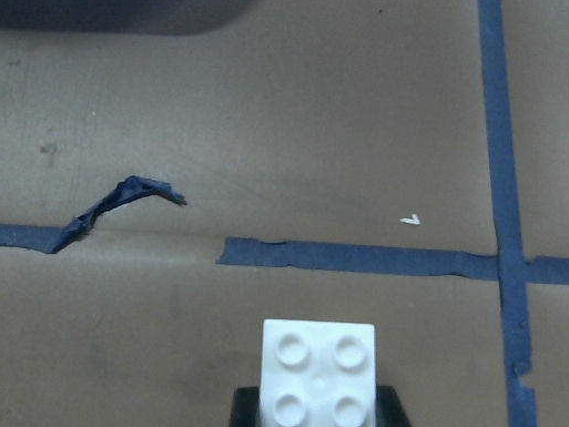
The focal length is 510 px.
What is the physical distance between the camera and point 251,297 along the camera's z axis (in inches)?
7.05

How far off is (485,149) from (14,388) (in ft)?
0.622

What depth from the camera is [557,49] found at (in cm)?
21.7

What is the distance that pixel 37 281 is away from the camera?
177 millimetres

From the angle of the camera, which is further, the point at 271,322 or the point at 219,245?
the point at 219,245

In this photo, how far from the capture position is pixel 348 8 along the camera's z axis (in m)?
0.217

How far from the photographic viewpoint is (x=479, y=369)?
176 millimetres

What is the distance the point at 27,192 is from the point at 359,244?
12.3 centimetres

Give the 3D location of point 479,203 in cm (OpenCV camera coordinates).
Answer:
(7.4, -0.4, 19.4)

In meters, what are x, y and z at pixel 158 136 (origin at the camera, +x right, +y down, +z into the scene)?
(-0.048, -0.029, 0.196)

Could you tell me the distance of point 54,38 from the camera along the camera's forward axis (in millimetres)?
206

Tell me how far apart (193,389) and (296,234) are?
64 millimetres

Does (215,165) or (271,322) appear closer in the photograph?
(271,322)

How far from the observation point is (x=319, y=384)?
14.1cm

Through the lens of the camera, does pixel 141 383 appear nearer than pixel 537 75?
Yes

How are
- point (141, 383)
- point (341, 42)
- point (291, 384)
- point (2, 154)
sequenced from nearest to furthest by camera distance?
point (291, 384) → point (141, 383) → point (2, 154) → point (341, 42)

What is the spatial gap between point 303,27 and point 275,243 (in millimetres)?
92

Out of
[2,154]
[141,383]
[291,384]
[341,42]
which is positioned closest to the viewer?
[291,384]

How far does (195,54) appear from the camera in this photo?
0.207 metres

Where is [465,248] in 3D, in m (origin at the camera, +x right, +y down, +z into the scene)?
(0.066, 0.013, 0.188)

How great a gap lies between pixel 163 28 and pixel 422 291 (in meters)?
0.145

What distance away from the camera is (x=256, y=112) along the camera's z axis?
20.1 centimetres

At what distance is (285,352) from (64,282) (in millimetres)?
85
